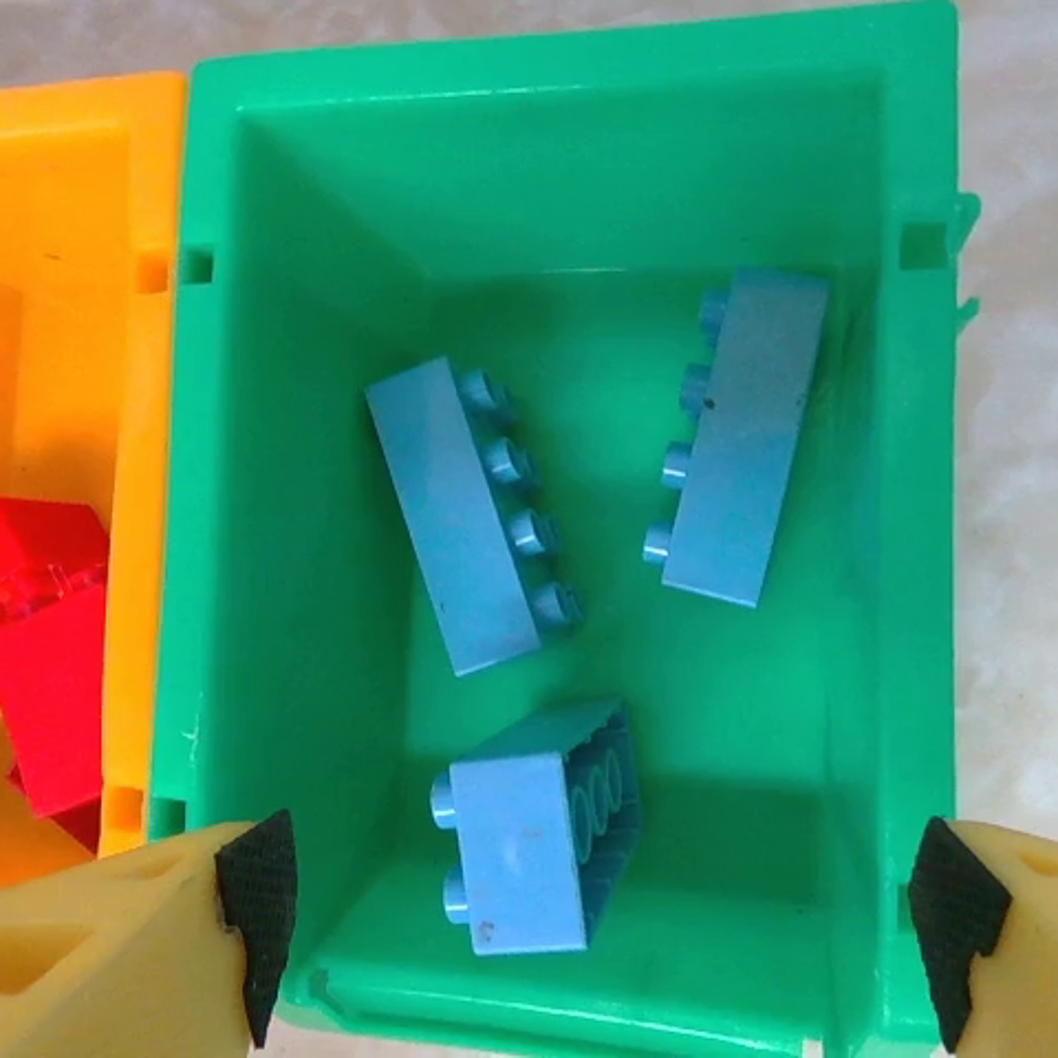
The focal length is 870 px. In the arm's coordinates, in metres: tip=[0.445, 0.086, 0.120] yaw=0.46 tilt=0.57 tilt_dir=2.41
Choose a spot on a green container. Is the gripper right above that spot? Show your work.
Green container: at (523, 208)
Going straight down, the gripper lands at: (707, 729)
Gap right in the image ~ -0.029 m
Gap up in the image ~ 0.105 m
Image right, in the arm's axes = (cos(yaw), sin(yaw)) = (cos(0.46), sin(0.46)) = (0.896, 0.444)
Image up, in the arm's axes = (-sin(yaw), cos(yaw)) = (-0.444, 0.896)
Move = gap right * image right + gap up * image up = -0.029 * (0.896, 0.444) + 0.105 * (-0.444, 0.896) = (-0.073, 0.081) m
Goal = tip + move = (0.445, 0.086) + (-0.073, 0.081) = (0.372, 0.167) m
Distance to move = sqrt((-0.073)**2 + 0.081**2) = 0.109 m
Lined up (within 0.02 m)? 0.109 >= 0.02, so no
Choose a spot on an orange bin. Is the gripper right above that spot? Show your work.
Orange bin: at (34, 197)
Going straight down, the gripper lands at: (707, 729)
Gap right in the image ~ -0.126 m
Gap up in the image ~ 0.110 m
Image right, in the arm's axes = (cos(yaw), sin(yaw)) = (cos(0.46), sin(0.46)) = (0.896, 0.444)
Image up, in the arm's axes = (-sin(yaw), cos(yaw)) = (-0.444, 0.896)
Move = gap right * image right + gap up * image up = -0.126 * (0.896, 0.444) + 0.110 * (-0.444, 0.896) = (-0.162, 0.043) m
Goal = tip + move = (0.445, 0.086) + (-0.162, 0.043) = (0.283, 0.129) m
Distance to move = sqrt((-0.162)**2 + 0.043**2) = 0.168 m
Lined up (within 0.02 m)? 0.168 >= 0.02, so no
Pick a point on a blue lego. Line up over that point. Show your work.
Blue lego: at (459, 474)
Going straight down, the gripper lands at: (707, 729)
Gap right in the image ~ -0.045 m
Gap up in the image ~ 0.055 m
Image right, in the arm's axes = (cos(yaw), sin(yaw)) = (cos(0.46), sin(0.46)) = (0.896, 0.444)
Image up, in the arm's axes = (-sin(yaw), cos(yaw)) = (-0.444, 0.896)
Move = gap right * image right + gap up * image up = -0.045 * (0.896, 0.444) + 0.055 * (-0.444, 0.896) = (-0.065, 0.029) m
Goal = tip + move = (0.445, 0.086) + (-0.065, 0.029) = (0.380, 0.115) m
Distance to move = sqrt((-0.065)**2 + 0.029**2) = 0.071 m
Lined up already (within 0.02 m)? 0.071 >= 0.02, so no
